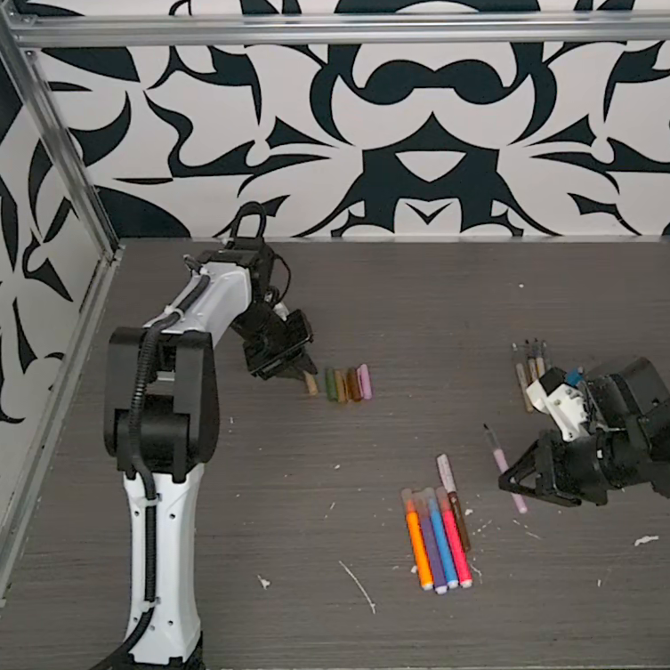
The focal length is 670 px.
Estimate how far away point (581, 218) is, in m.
1.25
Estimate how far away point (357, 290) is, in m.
1.22
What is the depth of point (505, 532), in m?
0.90
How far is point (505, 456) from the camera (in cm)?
78.8
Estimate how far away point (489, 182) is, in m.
1.18
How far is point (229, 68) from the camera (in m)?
1.02
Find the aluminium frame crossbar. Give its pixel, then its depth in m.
(314, 28), 0.972 m
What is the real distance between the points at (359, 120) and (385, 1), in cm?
20.0
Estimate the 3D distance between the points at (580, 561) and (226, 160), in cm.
83.1
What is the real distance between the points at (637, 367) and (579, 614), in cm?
37.8
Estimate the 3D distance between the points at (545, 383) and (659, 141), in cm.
57.5
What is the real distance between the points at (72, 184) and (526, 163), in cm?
77.0
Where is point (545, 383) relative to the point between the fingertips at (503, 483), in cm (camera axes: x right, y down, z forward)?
4.6, -11.6, -1.2
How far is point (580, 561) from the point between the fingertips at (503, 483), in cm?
19.5
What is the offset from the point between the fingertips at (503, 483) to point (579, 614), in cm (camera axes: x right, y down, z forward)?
10.2, 17.4, 5.3
